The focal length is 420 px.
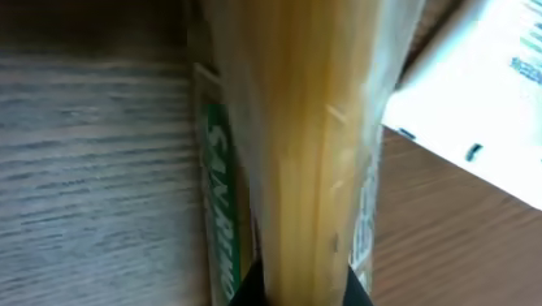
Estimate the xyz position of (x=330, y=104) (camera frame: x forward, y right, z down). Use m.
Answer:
(0.068, 0.010, -0.008)

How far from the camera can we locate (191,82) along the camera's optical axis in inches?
4.78

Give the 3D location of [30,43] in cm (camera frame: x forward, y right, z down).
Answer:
(10.0, -5.5, -2.5)

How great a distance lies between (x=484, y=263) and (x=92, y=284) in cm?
23.6

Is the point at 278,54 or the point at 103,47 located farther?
the point at 103,47

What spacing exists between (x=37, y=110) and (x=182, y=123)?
0.120 feet

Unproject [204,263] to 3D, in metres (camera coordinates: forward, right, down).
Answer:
(0.158, -0.023, 0.040)

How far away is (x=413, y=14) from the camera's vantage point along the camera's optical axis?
0.461 ft

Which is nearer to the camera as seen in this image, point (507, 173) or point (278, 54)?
point (278, 54)

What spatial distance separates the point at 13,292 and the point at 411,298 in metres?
0.198

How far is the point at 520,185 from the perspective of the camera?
0.499ft

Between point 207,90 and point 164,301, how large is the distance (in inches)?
3.28

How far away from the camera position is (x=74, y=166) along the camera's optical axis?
11.9cm

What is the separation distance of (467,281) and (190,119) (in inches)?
9.00

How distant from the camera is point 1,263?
124 mm

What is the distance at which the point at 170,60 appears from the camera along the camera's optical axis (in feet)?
0.380

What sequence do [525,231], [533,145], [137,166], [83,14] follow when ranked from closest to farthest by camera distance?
[83,14]
[137,166]
[533,145]
[525,231]

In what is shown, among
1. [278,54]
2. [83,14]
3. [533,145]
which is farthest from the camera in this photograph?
[533,145]

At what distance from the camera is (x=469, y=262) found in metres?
0.257

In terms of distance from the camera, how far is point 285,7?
6.7 cm

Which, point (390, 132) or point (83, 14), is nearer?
point (83, 14)

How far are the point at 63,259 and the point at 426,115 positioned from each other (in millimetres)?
129

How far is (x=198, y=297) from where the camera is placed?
0.539 feet
